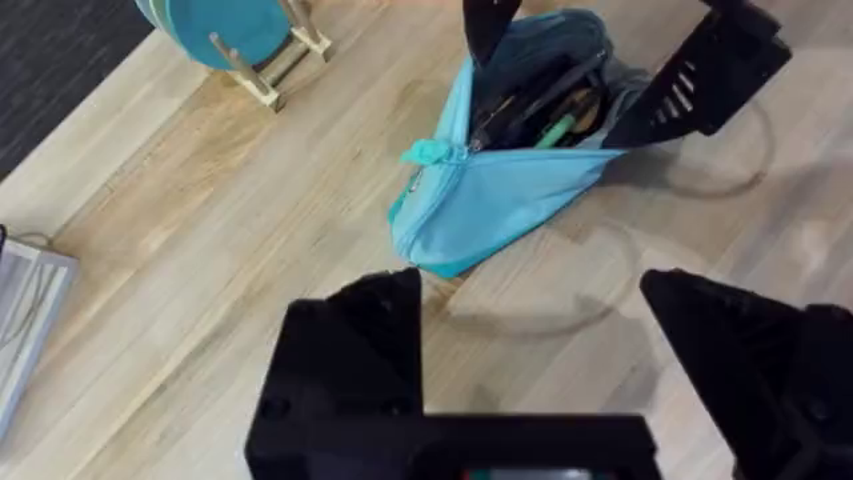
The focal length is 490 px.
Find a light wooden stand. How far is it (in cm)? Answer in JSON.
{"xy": [259, 82], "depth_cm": 42.1}
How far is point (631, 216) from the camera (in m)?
0.39
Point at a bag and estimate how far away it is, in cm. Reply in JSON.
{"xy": [481, 195], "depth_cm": 33.3}
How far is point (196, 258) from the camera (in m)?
0.43
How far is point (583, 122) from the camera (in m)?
0.38
